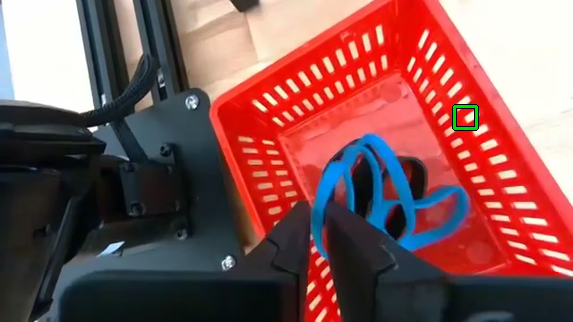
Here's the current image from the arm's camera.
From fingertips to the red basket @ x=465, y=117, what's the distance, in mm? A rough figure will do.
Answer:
83 millimeters
